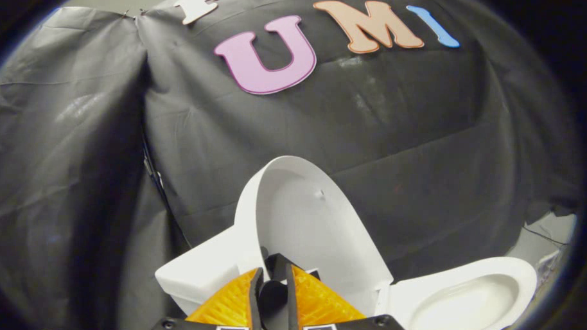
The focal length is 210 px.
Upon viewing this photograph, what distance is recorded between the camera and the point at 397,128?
0.57 meters

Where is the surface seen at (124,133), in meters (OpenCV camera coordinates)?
(-0.515, -0.131, 0.493)

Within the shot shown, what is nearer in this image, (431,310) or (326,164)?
(431,310)

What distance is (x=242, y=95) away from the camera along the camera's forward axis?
59.7 cm

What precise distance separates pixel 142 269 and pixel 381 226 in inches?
27.16

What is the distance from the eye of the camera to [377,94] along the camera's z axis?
0.56 m

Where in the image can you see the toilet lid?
(306, 224)

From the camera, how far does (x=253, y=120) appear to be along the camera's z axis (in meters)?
0.60

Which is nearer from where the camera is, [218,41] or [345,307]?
[345,307]

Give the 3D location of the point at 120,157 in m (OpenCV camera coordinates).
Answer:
(-0.499, -0.043, 0.460)

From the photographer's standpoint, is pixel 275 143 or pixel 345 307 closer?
pixel 345 307

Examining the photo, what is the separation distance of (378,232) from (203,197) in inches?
21.97

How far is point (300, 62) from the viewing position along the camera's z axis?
56.8cm

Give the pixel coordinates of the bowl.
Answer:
[464, 307]

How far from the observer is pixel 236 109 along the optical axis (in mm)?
599

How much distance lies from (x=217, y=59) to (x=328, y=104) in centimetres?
40.9

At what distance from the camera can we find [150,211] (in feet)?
1.64

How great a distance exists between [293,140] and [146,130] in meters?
0.51

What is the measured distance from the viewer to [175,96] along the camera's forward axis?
1.990 ft
